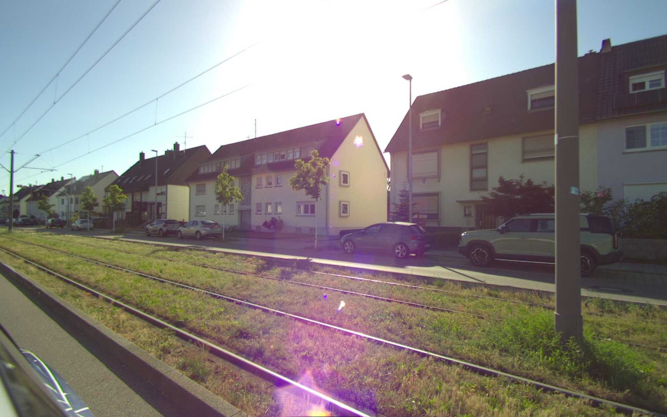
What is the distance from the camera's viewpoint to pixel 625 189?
16896mm

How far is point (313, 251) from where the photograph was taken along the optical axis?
1750 cm

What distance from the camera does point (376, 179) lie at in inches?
1393

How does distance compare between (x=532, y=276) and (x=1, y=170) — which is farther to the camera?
(x=1, y=170)

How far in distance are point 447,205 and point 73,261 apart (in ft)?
65.3

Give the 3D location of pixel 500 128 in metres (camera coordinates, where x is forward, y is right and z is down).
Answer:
(20.71, 10.30, -4.59)

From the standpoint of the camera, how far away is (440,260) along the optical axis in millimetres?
13883

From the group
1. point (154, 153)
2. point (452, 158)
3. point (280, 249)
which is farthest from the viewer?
point (154, 153)

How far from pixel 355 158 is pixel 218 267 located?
2338 centimetres

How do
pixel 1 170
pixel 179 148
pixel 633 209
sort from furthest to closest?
pixel 179 148, pixel 1 170, pixel 633 209

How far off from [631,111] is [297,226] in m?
24.1

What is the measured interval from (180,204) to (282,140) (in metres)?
21.1

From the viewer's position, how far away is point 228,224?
39.2m

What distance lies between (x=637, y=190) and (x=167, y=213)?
49.7 metres

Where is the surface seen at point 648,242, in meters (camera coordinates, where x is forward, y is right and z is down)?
(11.96, 11.04, 1.19)

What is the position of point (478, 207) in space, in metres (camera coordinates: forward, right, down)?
(21.39, 9.27, 0.03)

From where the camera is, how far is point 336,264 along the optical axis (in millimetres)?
12040

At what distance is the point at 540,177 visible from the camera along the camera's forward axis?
63.3ft

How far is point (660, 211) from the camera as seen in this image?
1298 centimetres

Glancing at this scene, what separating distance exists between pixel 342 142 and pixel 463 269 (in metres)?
21.1

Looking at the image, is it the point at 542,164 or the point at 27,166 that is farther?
the point at 27,166

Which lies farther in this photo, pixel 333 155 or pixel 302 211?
pixel 302 211

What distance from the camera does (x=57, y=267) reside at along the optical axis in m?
11.0
